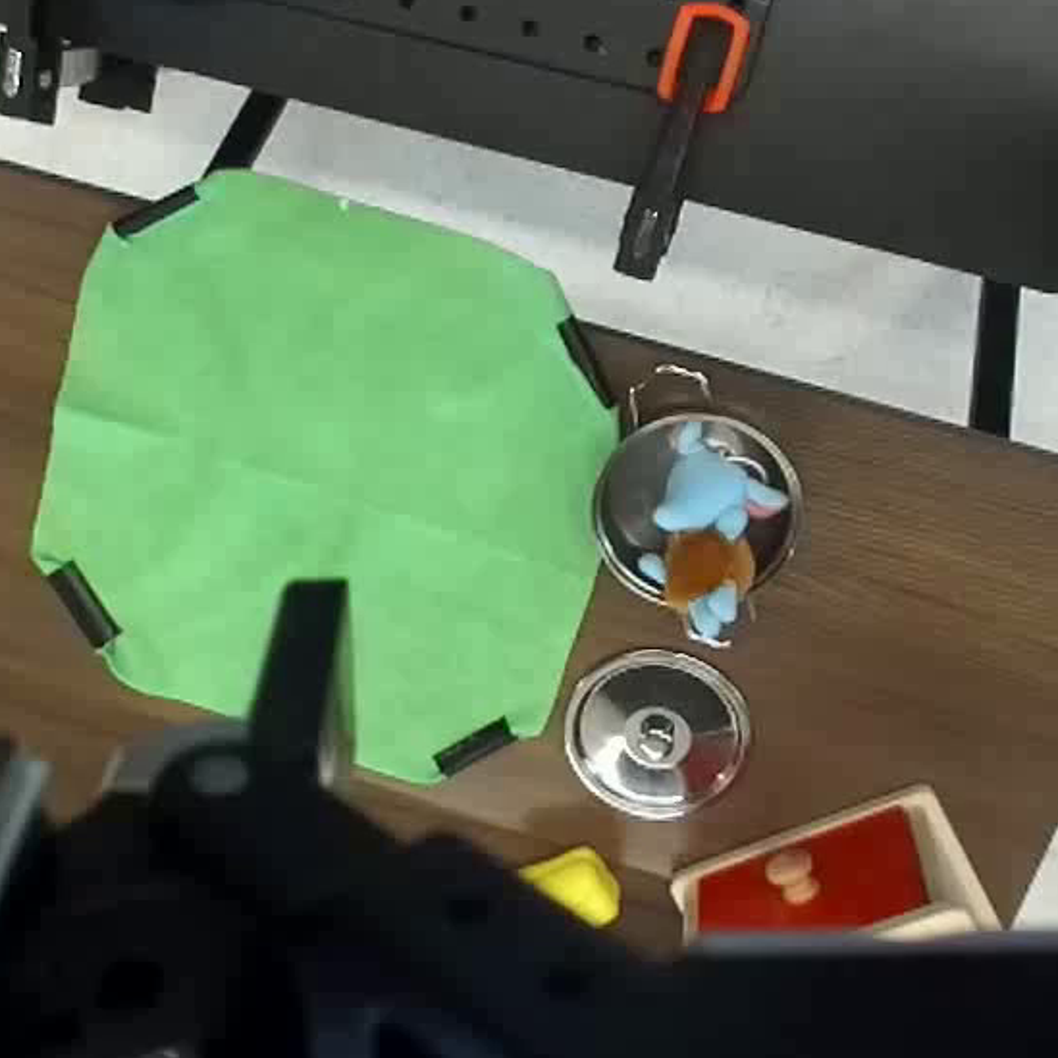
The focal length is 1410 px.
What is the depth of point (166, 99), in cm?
135.3
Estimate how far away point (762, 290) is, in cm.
132.8
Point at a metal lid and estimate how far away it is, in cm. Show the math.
Pixel: (661, 721)
Opposite edges: (565, 734), (748, 734)
Size in the image = 748 - 565 = 183 px
Physical size ≈ 9.7 cm
Depth = focal length · physical size / size in the image = 1410 · 9.7 / 183 = 74.7 cm
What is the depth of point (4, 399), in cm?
75.1
